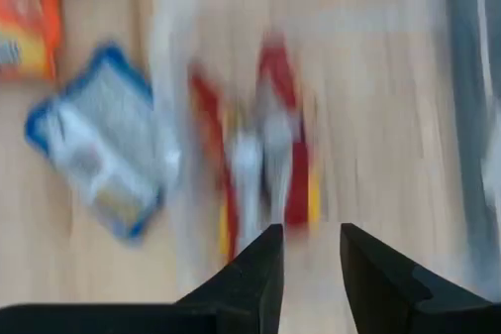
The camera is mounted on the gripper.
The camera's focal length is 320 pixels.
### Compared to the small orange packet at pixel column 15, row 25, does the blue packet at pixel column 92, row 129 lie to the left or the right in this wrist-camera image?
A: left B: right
B

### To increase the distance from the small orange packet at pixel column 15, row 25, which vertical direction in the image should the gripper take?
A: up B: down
B

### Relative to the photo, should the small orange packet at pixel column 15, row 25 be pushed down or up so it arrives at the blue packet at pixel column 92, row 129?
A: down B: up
A

